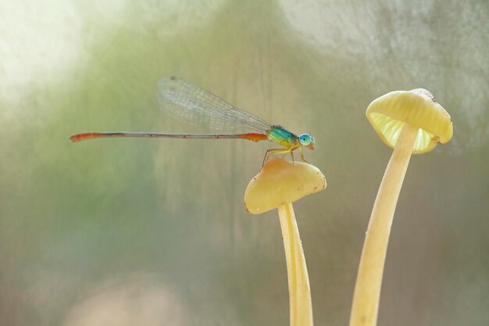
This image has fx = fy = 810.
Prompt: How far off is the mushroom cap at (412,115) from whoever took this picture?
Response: around 11.5 cm

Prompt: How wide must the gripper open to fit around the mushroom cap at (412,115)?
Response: around 1.3 cm

